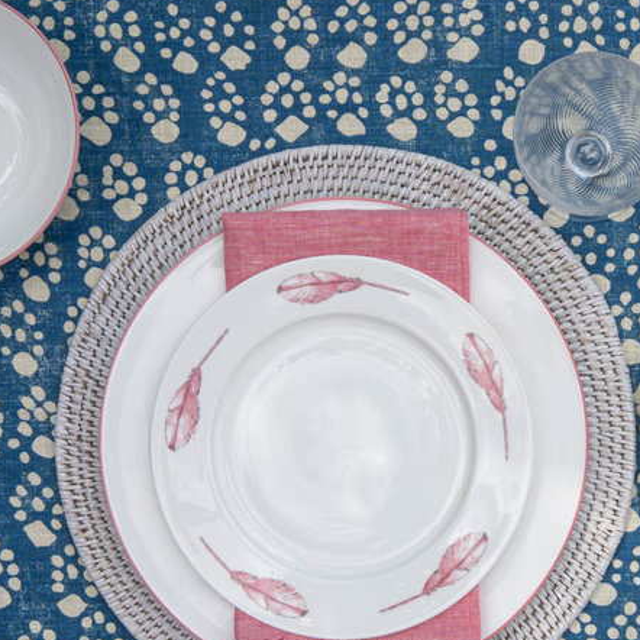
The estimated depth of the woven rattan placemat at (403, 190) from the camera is 64.8 centimetres.
